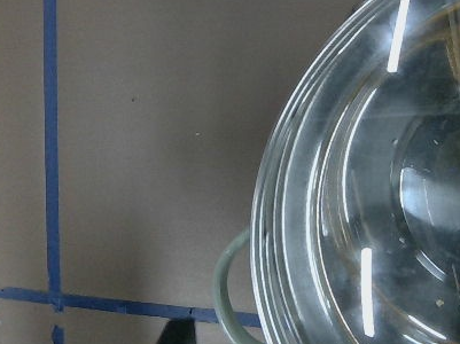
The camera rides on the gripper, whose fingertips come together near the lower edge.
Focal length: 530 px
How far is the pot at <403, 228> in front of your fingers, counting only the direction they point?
~152 mm

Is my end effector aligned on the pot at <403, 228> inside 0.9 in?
nope

